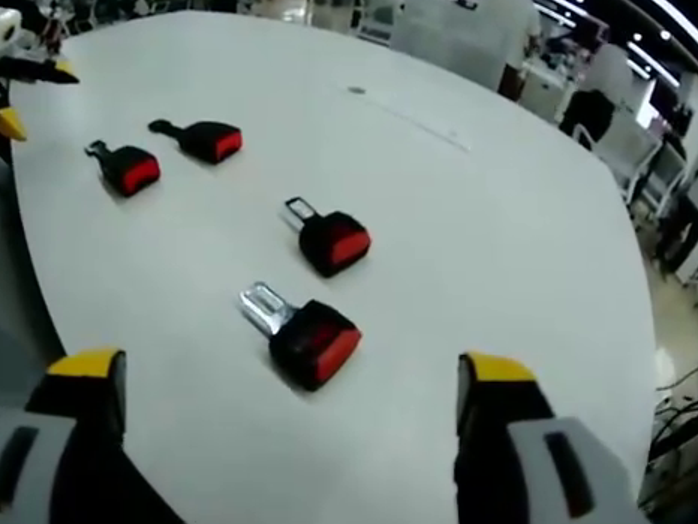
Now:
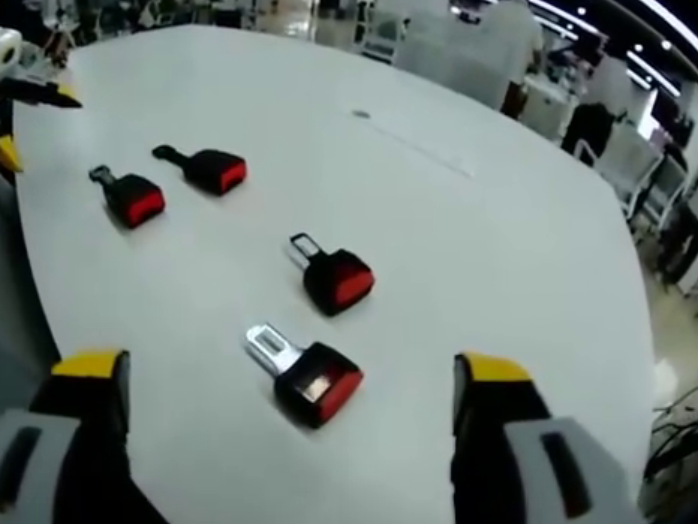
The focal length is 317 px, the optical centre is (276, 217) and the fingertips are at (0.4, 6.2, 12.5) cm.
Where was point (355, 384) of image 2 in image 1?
[353, 343]
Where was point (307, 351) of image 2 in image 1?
[303, 309]
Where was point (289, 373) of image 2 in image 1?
[284, 333]
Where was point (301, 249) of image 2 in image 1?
[296, 212]
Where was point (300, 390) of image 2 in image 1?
[296, 349]
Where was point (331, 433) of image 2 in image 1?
[329, 395]
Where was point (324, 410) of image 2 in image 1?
[321, 371]
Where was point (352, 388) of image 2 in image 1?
[350, 348]
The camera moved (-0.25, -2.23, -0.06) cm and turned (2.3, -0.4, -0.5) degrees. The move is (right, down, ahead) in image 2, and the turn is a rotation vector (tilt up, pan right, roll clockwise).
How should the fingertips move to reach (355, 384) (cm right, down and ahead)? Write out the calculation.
Match in image 1: (353, 343)
Lens distortion: too large to triangulate
Depth ≈ 18.9 cm
Right of the camera ≈ 5.4 cm
Down from the camera ≈ 11.3 cm
From the fingertips = (right, down, depth) − fingertips = (5.4, 11.3, 18.9) − (0.4, 6.2, 12.5) = (5.0, 5.1, 6.4) cm
Is that point where the fingertips would close? no
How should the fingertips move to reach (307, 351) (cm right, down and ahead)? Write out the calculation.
Match in image 1: (303, 309)
Lens distortion: too large to triangulate
Depth ≈ 20.8 cm
Right of the camera ≈ 2.2 cm
Down from the camera ≈ 9.4 cm
From the fingertips = (right, down, depth) − fingertips = (2.2, 9.4, 20.8) − (0.4, 6.2, 12.5) = (1.8, 3.2, 8.3) cm
Is that point where the fingertips would close? no
